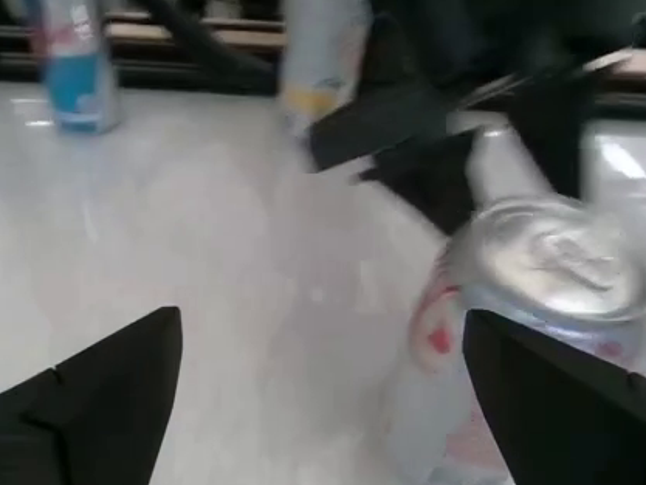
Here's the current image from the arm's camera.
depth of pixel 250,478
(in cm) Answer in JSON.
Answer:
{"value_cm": 21.7}
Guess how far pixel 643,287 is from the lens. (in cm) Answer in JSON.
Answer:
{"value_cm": 14.9}
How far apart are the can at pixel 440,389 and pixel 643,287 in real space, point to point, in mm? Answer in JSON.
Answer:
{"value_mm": 67}
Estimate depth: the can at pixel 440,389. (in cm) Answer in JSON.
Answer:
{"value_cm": 17.3}
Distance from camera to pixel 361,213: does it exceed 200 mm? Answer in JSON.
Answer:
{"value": true}
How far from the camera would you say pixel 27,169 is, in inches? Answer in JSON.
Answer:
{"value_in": 13.6}
